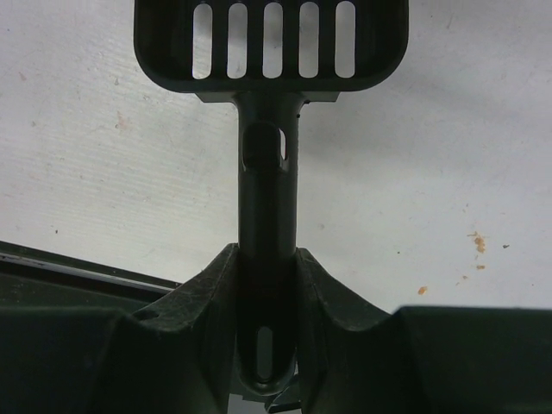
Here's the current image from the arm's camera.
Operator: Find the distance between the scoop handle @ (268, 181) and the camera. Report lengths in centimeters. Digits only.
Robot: 12.1
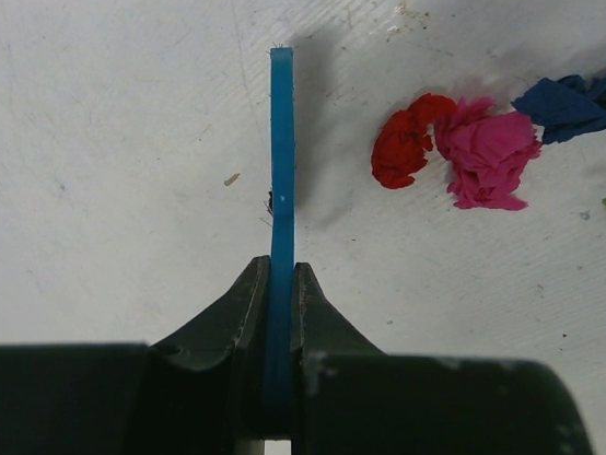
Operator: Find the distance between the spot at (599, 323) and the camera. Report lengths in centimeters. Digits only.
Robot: 23.8
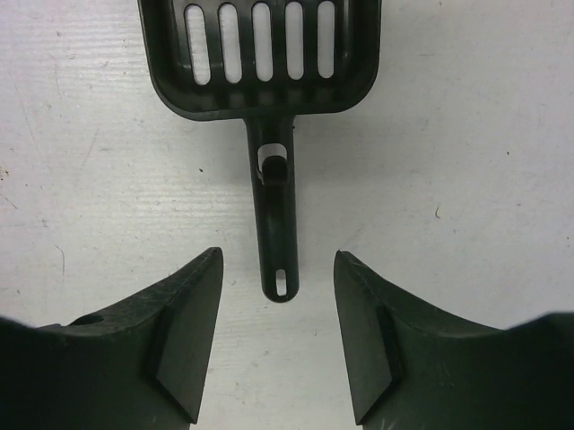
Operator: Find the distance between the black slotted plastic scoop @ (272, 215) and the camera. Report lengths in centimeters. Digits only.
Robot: 19.1
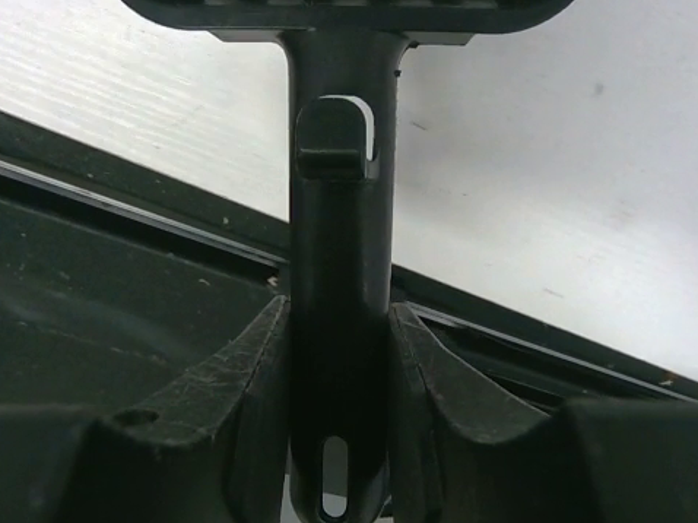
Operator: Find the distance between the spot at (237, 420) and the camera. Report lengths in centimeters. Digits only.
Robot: 7.4
